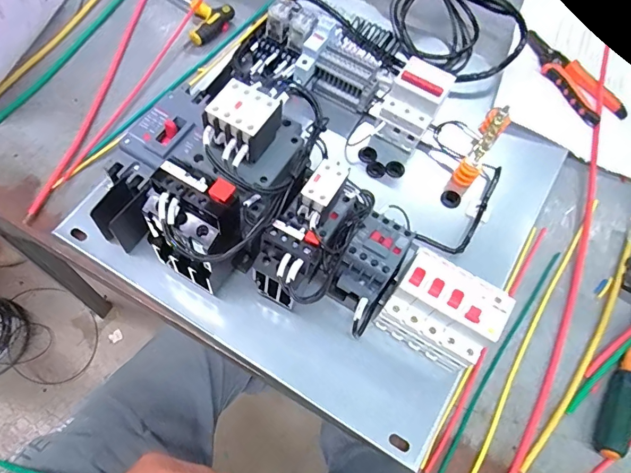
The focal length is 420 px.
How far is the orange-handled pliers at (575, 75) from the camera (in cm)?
55.3
